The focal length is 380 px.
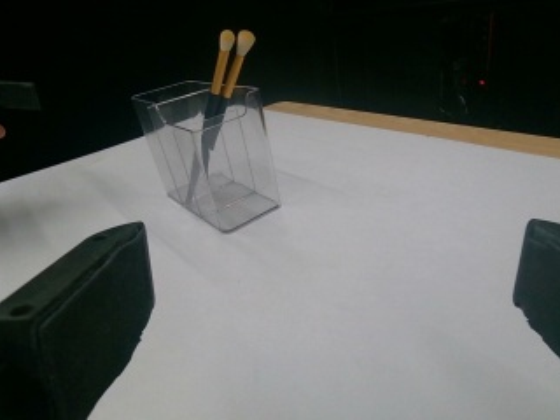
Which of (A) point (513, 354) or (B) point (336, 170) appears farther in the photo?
(B) point (336, 170)

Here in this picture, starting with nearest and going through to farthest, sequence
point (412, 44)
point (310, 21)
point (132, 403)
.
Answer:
point (132, 403)
point (310, 21)
point (412, 44)

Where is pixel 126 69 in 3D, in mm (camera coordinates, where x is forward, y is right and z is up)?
(925, -365, 337)

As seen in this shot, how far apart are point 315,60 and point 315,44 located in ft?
0.186

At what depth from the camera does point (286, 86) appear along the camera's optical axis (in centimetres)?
139.7

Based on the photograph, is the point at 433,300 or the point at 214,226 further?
the point at 214,226

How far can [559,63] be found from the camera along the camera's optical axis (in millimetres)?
1382

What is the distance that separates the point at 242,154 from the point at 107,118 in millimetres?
756

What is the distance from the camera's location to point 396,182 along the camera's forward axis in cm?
33.5

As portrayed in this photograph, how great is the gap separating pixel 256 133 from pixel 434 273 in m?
0.163

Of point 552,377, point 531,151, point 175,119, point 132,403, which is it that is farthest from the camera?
point 531,151

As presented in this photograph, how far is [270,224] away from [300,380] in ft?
0.484

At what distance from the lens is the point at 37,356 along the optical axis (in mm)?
50

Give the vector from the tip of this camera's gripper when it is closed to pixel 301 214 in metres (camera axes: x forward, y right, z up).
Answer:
(0.202, 0.004, 0.003)

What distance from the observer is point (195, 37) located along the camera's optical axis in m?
1.052

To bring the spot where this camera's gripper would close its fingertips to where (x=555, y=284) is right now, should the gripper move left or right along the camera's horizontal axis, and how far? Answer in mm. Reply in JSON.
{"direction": "right", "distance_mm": 39}

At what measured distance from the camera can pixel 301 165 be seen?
40.4 centimetres

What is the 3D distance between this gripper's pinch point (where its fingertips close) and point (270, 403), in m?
0.102

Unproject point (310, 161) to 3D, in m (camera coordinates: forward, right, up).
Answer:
(0.406, 0.033, 0.051)

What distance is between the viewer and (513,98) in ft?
5.315

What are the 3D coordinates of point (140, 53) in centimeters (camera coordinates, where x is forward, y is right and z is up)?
(94.2, -33.9, 38.3)

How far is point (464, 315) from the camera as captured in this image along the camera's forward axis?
0.193 metres

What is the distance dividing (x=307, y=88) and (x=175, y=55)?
0.602 meters

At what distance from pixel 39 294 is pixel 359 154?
14.80 inches

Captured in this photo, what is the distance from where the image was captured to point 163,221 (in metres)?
0.346

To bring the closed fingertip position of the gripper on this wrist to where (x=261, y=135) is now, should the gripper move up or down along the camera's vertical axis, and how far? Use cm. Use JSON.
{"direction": "up", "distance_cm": 6.4}

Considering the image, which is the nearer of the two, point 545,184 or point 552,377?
point 552,377
